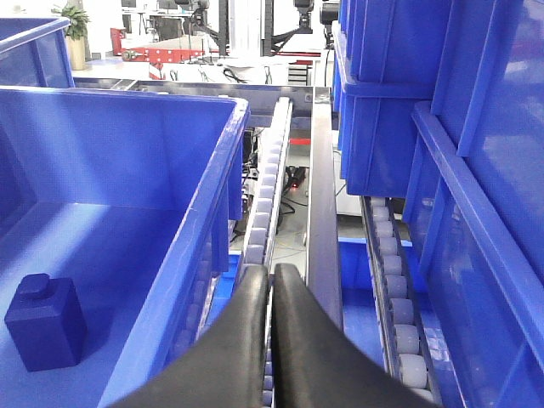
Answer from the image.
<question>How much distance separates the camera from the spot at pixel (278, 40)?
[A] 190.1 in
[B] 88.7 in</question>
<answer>B</answer>
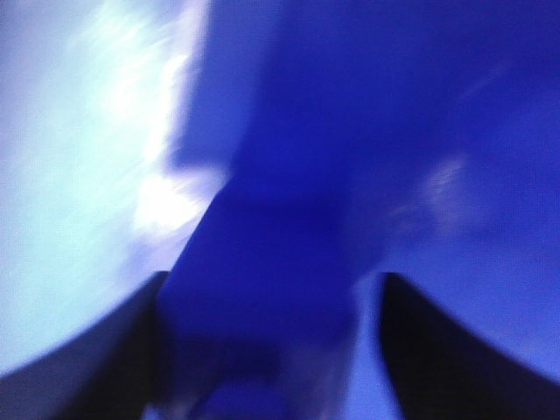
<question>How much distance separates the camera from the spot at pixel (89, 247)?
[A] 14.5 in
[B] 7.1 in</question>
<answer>B</answer>
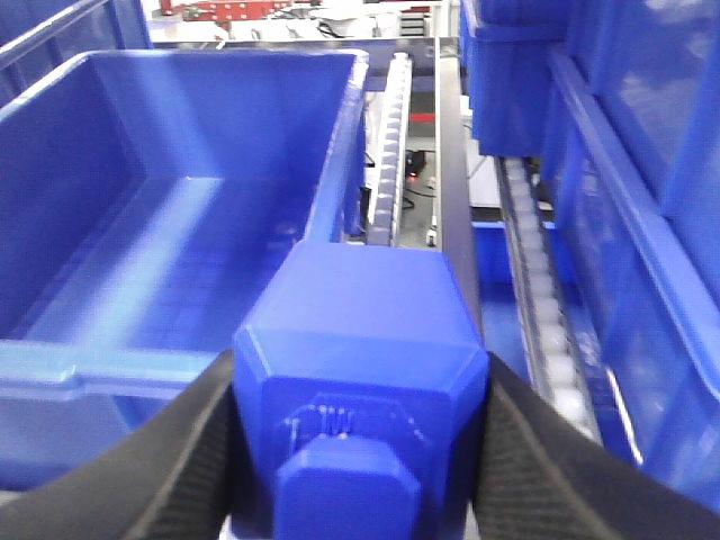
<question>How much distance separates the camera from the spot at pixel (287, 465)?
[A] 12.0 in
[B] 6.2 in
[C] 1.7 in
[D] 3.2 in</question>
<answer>D</answer>
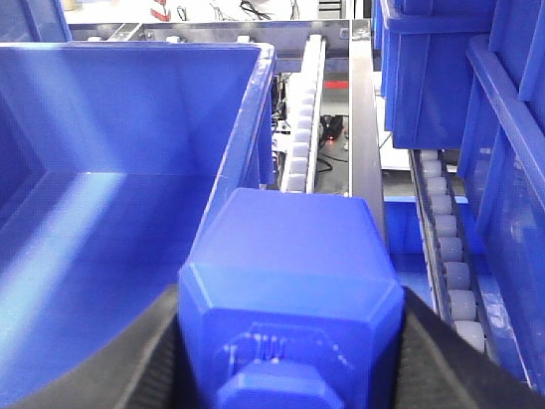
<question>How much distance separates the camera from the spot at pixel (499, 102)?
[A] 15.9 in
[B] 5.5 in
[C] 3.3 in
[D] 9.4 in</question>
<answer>A</answer>
